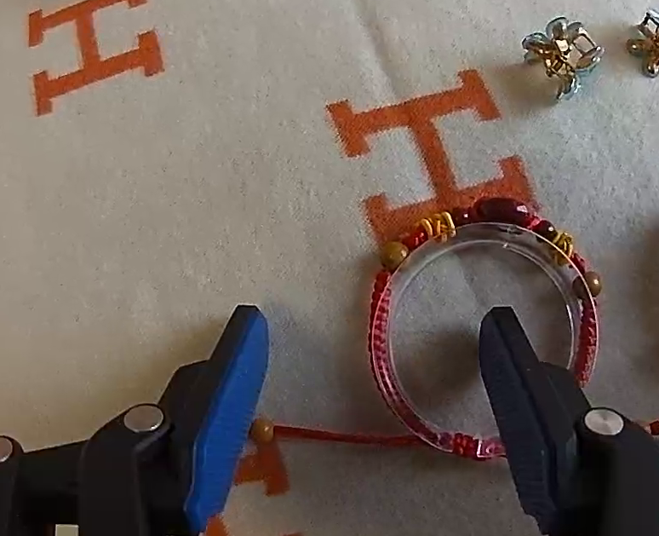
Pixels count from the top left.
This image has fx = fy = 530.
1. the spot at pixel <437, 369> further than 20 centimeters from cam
Nope
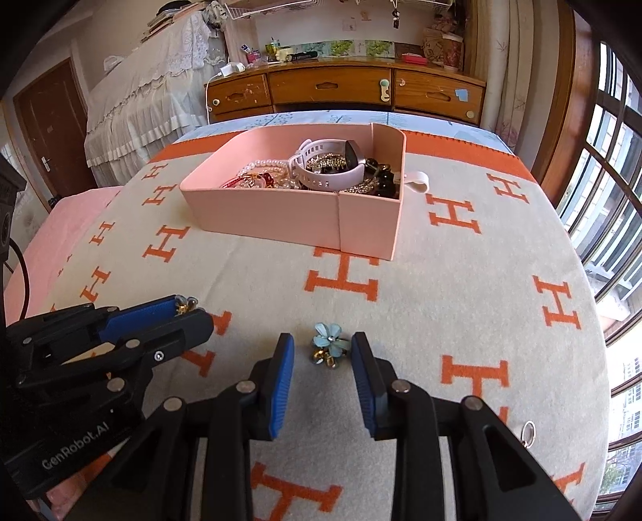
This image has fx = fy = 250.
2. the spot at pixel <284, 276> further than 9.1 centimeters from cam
Yep
